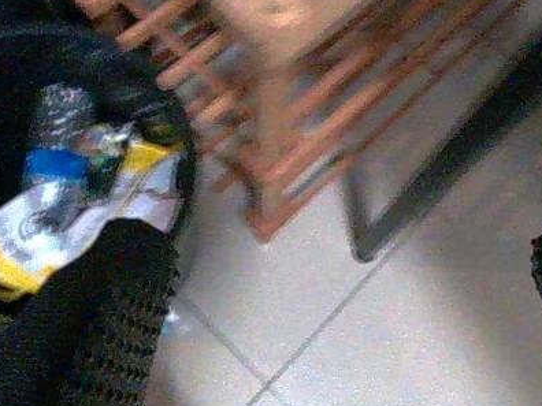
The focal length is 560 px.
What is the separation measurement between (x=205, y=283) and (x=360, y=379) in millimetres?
207

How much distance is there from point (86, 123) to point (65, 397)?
0.482 metres

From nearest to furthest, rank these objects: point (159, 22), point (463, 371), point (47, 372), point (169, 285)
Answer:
1. point (47, 372)
2. point (169, 285)
3. point (159, 22)
4. point (463, 371)

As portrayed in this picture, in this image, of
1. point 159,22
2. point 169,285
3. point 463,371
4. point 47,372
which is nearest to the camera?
point 47,372

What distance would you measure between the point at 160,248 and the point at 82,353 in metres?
0.028

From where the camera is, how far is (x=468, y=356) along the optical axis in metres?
0.619

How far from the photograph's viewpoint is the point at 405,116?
685 millimetres

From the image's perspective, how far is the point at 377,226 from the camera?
55.9 centimetres

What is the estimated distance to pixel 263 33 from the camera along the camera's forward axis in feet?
0.797

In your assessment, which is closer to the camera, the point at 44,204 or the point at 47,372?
the point at 47,372

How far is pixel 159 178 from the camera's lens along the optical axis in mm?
518

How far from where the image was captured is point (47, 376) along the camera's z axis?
0.209 feet

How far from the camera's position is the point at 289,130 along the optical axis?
39.9 centimetres

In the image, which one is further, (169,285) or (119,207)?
(119,207)

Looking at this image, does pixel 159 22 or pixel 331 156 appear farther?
pixel 331 156

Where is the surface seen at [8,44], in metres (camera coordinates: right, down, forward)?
(-0.208, -0.127, 0.460)

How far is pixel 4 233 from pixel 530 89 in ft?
1.412

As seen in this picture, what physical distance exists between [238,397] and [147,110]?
32.4 cm

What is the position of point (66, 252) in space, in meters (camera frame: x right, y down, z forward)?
(-0.177, 0.043, 0.500)

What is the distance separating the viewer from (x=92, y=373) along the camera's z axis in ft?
0.230

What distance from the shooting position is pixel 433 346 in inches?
24.57

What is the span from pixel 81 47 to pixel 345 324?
398mm

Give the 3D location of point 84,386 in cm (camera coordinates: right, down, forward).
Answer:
(-2.2, 2.2, 6.9)
